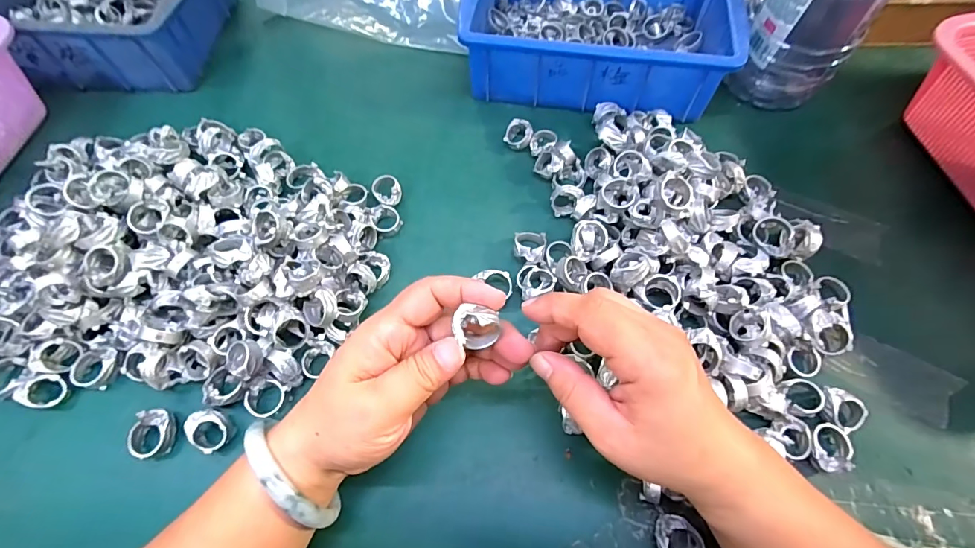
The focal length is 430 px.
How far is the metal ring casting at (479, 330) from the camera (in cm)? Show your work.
Edge pixels: (451, 328), (502, 328)
Physical span ≈ 2.6 cm
Span in pixels = 502 − 451 = 51 px
Depth = focal length × physical span / span in pixels = 430 × 2.6 / 51 = 21.9 cm
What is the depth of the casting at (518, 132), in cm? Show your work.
Edge pixels: (523, 119), (513, 149)
Physical span ≈ 2.9 cm
Span in pixels = √((523 − 513)² + (149 − 119)²) = 32 px
Depth = focal length × physical span / span in pixels = 430 × 2.9 / 32 = 39.0 cm
